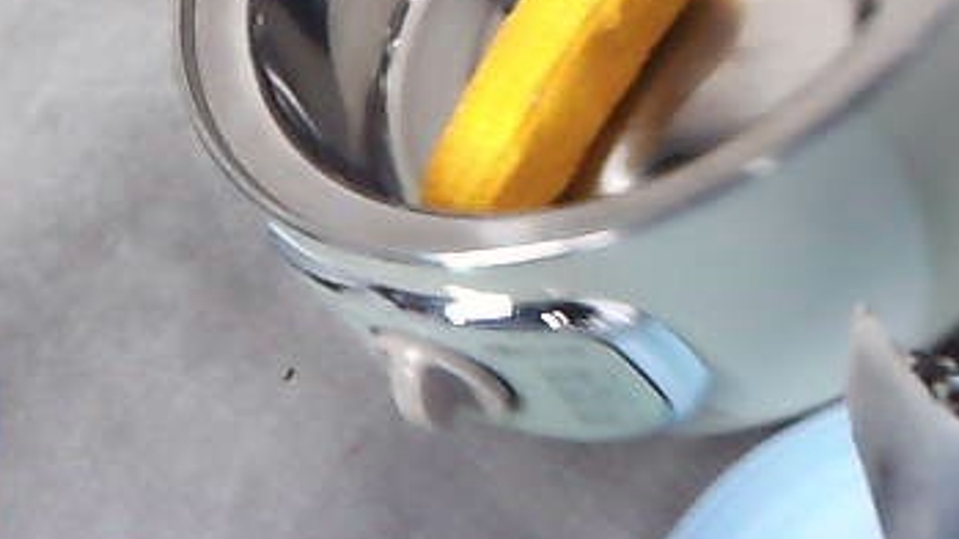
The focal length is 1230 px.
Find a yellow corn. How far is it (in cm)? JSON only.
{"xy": [578, 37], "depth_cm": 35.9}
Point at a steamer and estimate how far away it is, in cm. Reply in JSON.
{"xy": [822, 270], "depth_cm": 28.1}
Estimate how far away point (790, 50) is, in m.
0.384
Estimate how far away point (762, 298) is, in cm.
28.3
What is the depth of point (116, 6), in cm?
61.4
